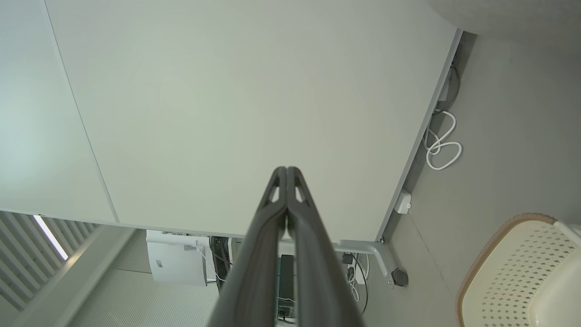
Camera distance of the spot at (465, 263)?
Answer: Somewhere near 58.1 cm.
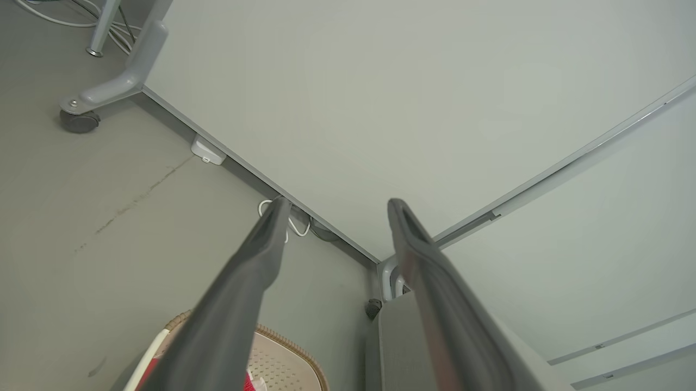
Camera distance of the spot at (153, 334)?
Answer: Somewhere near 43.7 cm.
